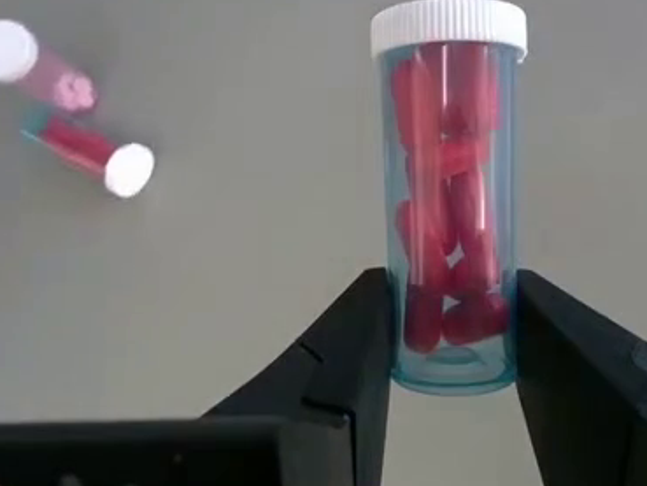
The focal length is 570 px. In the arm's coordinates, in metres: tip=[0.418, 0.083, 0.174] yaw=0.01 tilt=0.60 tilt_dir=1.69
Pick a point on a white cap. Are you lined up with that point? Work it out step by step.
White cap: pixel (437, 20)
Spot straight below the gripper: (464, 301)
Error right in the image ~ -0.004 m
Error up in the image ~ 0.042 m
Image right, in the arm's axes = (cos(yaw), sin(yaw)) = (cos(0.01), sin(0.01)) = (1.000, 0.010)
Image up, in the arm's axes = (-sin(yaw), cos(yaw)) = (-0.010, 1.000)
Move = error right * image right + error up * image up = -0.004 * (1.000, 0.010) + 0.042 * (-0.010, 1.000) = (-0.004, 0.042) m
New position = tip + move = (0.418, 0.083) + (-0.004, 0.042) = (0.414, 0.125) m
Length of the move = sqrt((-0.004)**2 + 0.042**2) = 0.042 m
Lined up (within 0.02 m)? 0.042 >= 0.02, so no
